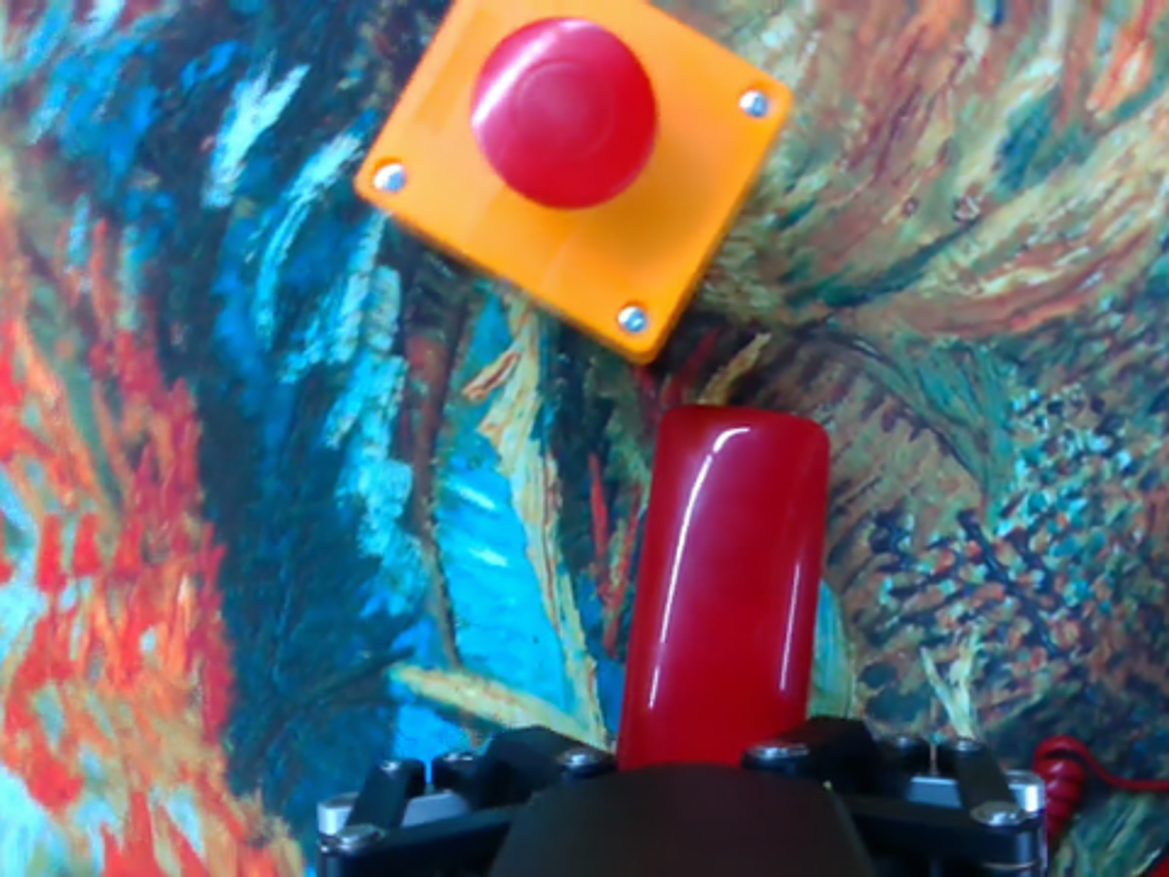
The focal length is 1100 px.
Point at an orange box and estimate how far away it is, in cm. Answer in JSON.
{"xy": [610, 259], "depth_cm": 25.6}
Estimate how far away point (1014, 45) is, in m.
0.32
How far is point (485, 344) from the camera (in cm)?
32.0
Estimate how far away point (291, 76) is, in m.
0.32
